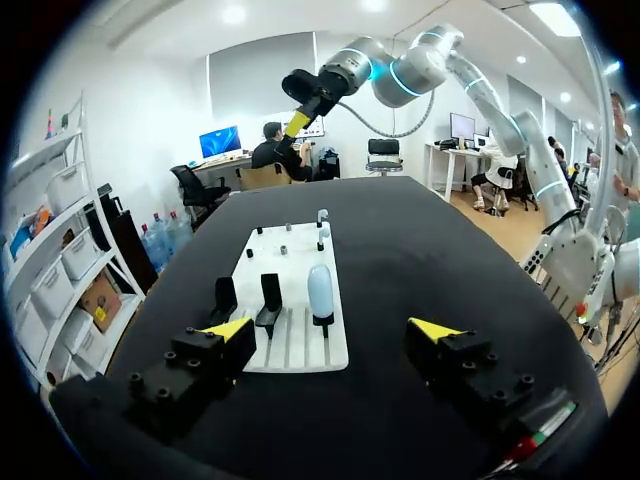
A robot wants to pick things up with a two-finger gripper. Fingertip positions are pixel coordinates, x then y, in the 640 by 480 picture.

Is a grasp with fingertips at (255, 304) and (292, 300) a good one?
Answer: Yes

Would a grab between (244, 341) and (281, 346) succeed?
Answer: No

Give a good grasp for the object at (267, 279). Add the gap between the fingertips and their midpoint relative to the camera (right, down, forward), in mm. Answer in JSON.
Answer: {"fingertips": [[250, 307], [293, 312]], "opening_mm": 54, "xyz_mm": [-68, 77, 228]}

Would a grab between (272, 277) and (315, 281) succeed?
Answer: No

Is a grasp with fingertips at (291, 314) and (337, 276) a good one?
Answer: Yes

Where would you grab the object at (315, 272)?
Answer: [[298, 301], [343, 300]]

